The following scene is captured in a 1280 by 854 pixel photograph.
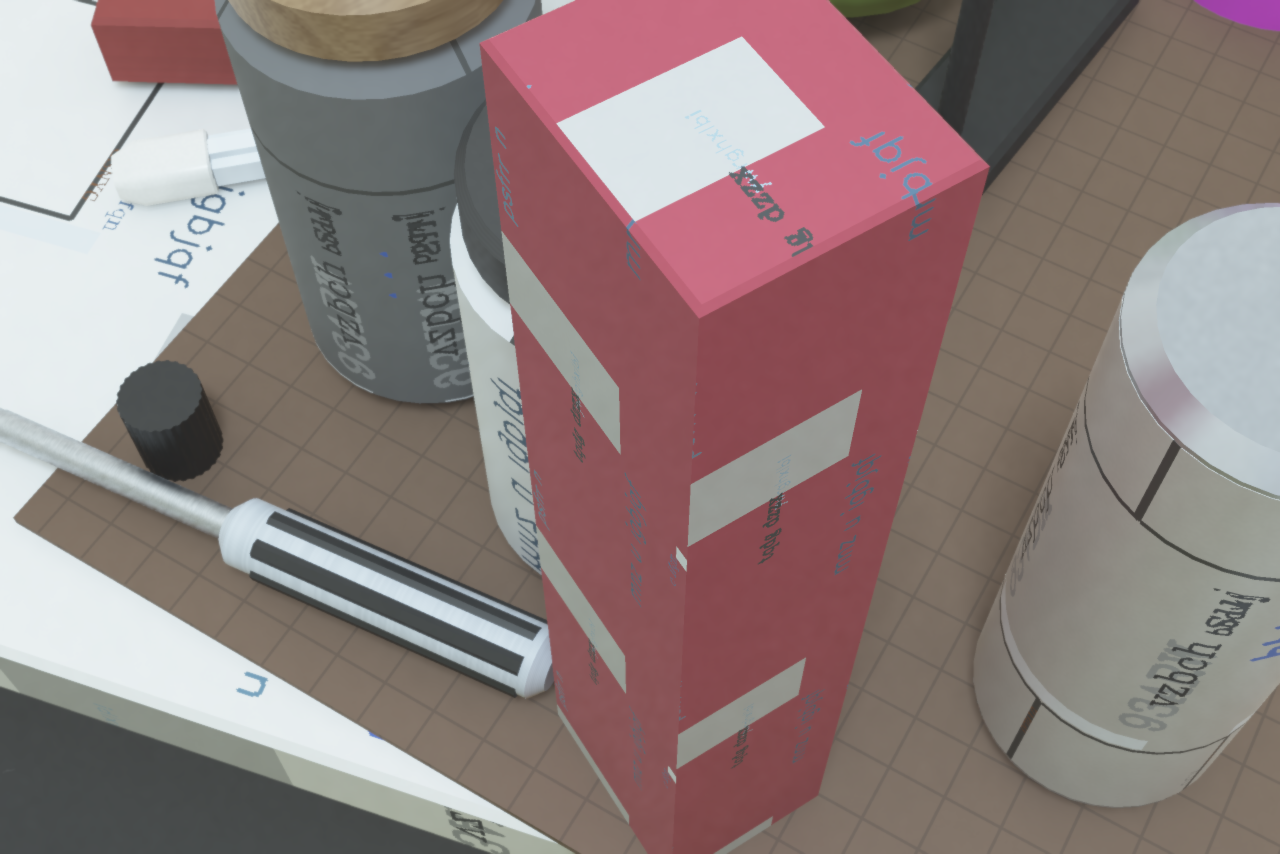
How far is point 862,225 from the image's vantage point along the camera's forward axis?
0.16 metres

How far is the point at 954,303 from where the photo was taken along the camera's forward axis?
1.316 feet

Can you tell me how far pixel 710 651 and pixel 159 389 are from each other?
0.585 feet

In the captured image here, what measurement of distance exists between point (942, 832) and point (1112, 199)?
17.5cm

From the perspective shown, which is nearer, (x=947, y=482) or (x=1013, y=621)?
(x=1013, y=621)

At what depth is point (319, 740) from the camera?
1.132 feet

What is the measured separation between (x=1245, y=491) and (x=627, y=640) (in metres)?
0.09

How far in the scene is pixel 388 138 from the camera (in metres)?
0.30

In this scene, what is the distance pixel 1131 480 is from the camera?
0.24m

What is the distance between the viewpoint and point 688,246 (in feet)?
0.53

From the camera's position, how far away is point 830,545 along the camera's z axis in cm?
22.8

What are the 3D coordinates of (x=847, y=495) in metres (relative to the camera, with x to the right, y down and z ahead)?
(0.027, 0.009, 0.217)

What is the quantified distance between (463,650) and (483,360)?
0.07m

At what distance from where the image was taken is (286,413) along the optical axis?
38.5cm

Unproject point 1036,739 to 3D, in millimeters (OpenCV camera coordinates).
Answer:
(78, 61, 320)

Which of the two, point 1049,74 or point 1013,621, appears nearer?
point 1013,621

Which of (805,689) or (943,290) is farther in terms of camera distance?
(805,689)
